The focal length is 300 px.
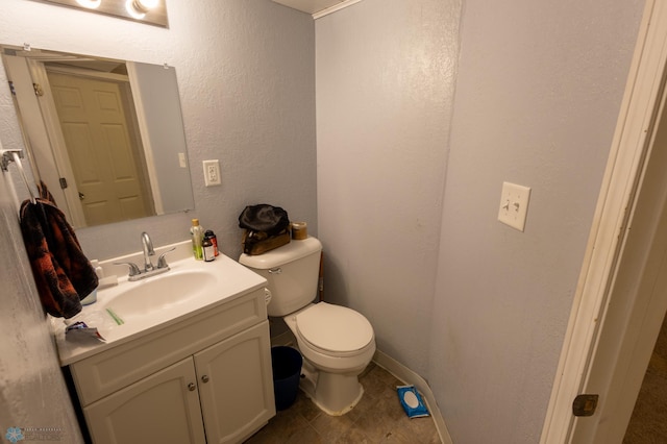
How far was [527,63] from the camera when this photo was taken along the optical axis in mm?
746

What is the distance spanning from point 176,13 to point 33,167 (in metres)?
0.80

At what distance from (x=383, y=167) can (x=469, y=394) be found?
106cm

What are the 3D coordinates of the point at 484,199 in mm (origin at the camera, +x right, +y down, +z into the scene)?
(488, -73, 974)

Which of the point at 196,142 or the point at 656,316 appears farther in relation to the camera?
the point at 196,142

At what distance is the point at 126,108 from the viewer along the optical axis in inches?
47.3

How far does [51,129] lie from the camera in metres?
1.05

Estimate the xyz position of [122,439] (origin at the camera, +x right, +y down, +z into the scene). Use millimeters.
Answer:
(-701, 721, 998)

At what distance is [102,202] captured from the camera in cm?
120

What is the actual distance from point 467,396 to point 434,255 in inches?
23.1

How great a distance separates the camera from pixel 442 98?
1.26 metres

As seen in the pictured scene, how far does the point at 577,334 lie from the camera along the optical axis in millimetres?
551

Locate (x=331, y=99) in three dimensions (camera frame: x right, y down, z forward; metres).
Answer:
(-0.01, -0.70, 1.73)

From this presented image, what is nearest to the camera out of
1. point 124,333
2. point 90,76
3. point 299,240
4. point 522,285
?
point 522,285

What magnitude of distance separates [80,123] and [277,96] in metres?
0.89

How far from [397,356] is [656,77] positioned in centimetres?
168

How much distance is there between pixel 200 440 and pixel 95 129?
1.28 meters

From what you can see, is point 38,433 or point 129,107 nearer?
point 38,433

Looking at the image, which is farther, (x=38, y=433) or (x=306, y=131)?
(x=306, y=131)

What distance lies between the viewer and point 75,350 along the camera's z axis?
0.85 meters

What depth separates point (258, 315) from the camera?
1.28 metres

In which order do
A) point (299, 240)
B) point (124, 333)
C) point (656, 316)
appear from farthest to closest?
point (299, 240), point (124, 333), point (656, 316)

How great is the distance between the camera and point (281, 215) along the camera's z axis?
1.63 metres
